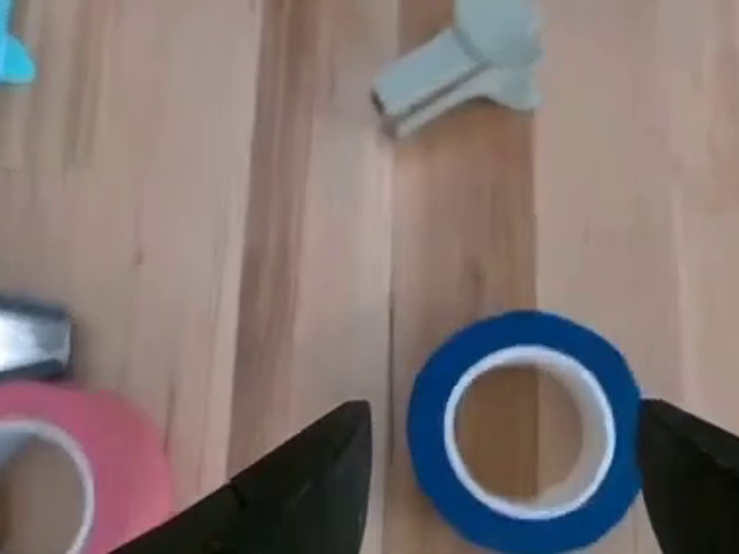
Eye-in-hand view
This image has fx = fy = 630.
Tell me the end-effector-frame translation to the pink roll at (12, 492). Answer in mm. 132 millimeters to the left, 50 millimeters down, 48 millimeters forward
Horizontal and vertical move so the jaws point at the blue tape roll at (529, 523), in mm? 8 millimeters to the right, 46 millimeters down
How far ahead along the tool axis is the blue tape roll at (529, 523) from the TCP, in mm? About 31 millimeters
